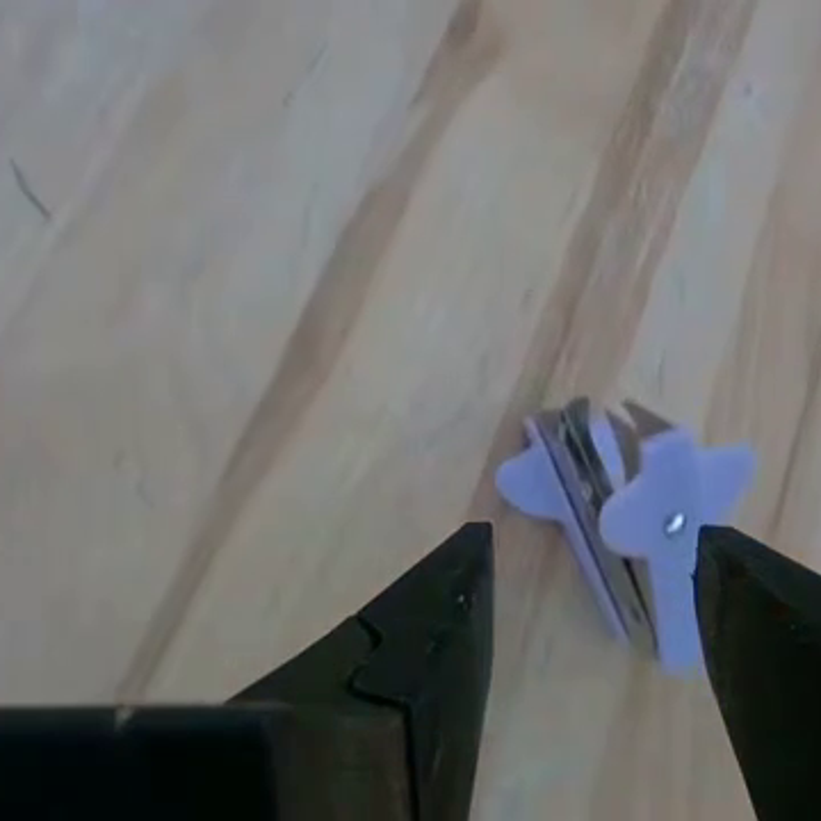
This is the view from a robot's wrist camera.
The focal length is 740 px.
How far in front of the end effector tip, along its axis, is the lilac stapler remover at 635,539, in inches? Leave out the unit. 0.6
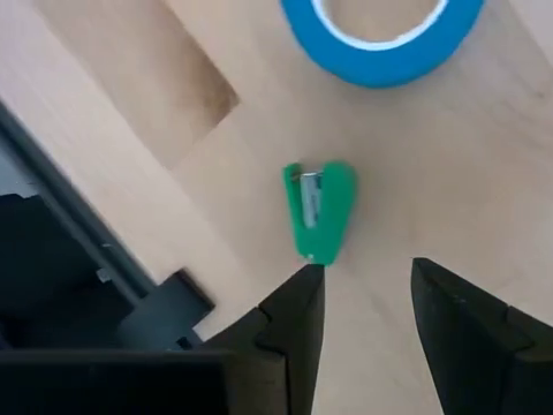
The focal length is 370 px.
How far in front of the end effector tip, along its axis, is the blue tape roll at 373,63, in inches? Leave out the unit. 1.0
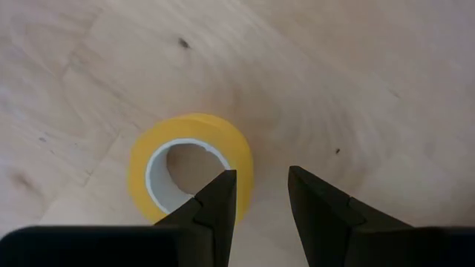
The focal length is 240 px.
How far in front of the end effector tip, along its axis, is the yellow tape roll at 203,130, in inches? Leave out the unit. 0.5
